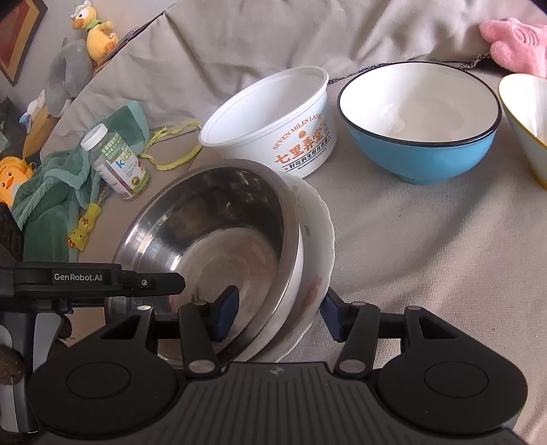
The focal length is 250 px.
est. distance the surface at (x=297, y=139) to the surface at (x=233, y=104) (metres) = 0.123
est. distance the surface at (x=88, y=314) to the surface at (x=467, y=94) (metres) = 0.571
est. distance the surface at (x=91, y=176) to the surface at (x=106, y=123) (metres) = 0.162
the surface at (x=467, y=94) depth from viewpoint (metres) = 0.154
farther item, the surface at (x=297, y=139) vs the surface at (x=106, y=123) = surface at (x=106, y=123)
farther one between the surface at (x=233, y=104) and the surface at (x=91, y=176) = surface at (x=91, y=176)
